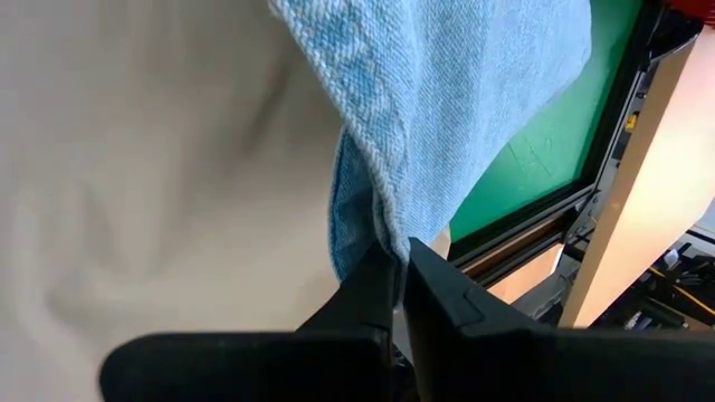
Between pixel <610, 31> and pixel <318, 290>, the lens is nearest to pixel <318, 290>.
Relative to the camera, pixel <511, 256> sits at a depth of 0.422m.
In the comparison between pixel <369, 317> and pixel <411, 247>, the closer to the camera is pixel <369, 317>.
